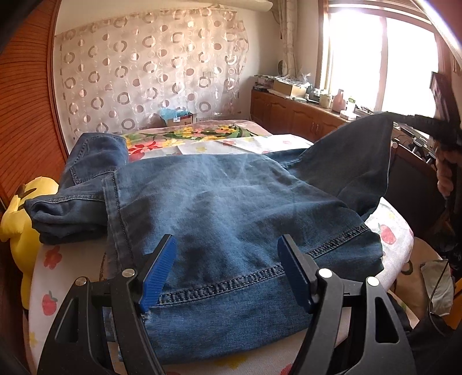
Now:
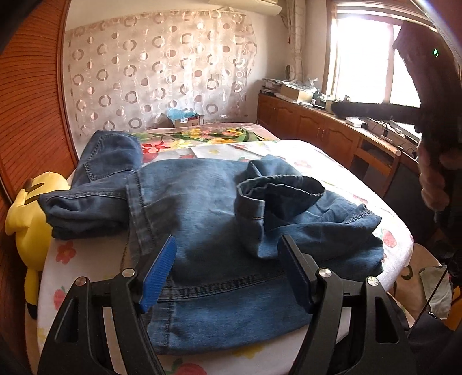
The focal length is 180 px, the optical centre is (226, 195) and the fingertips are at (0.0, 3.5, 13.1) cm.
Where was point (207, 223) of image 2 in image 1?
[184, 223]
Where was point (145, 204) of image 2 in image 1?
[121, 206]
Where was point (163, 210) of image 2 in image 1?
[137, 212]
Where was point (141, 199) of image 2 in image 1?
[117, 201]
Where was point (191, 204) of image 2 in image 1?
[165, 204]
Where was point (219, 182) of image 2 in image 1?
[198, 179]
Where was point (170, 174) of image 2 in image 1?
[148, 174]
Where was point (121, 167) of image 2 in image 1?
[104, 169]
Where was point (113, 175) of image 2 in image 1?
[96, 177]
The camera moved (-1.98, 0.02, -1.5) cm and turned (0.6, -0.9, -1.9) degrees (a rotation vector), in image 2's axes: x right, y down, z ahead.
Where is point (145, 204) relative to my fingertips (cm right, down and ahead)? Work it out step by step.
Same point in image 1: (121, 206)
Lens distortion: too large to triangulate
Estimated depth ≈ 17.8 cm
Right of the camera ≈ -8.8 cm
Down from the camera ≈ 1.0 cm
From the fingertips = (right, down, depth) − fingertips = (-8.8, 1.0, 17.8) − (0.0, 3.5, 13.1) = (-8.8, -2.5, 4.7) cm
If I closed now, would that point be between the fingertips? no
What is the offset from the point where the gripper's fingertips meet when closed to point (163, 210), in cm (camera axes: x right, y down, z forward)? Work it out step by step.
Same point in image 1: (137, 212)
Lens distortion: too large to triangulate
Estimated depth ≈ 16.9 cm
Right of the camera ≈ -6.3 cm
Down from the camera ≈ 1.5 cm
From the fingertips = (right, down, depth) − fingertips = (-6.3, 1.5, 16.9) − (0.0, 3.5, 13.1) = (-6.3, -2.0, 3.8) cm
If I closed now, would that point be between the fingertips? no
